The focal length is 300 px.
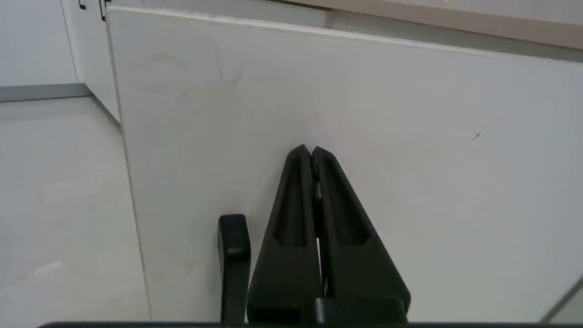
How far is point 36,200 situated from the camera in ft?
3.314

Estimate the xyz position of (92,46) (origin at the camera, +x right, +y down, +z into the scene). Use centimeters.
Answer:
(-88.7, -53.5, 132.3)

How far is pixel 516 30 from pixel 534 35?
0.017 metres

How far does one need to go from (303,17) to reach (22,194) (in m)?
1.137

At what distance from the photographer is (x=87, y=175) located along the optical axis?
46.18 inches

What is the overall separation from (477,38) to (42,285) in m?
1.063

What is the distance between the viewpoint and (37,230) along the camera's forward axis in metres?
0.906

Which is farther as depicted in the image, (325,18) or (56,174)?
(56,174)

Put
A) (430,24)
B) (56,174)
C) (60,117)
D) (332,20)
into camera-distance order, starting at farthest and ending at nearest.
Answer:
(60,117) > (56,174) > (332,20) > (430,24)

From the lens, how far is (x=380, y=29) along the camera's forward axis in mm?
413

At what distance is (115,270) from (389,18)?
92.4 cm

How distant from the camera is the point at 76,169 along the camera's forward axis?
1.187m

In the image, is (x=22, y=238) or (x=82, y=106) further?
(x=82, y=106)

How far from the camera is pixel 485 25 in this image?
0.317 metres

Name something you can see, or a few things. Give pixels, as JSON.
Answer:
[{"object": "door", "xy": [428, 128]}, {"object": "handle", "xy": [235, 264]}]

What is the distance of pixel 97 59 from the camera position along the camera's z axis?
4.371 ft

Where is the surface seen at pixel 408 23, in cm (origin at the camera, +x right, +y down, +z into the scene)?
(15.3, -18.4, 38.0)

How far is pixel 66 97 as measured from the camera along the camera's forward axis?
1616 millimetres
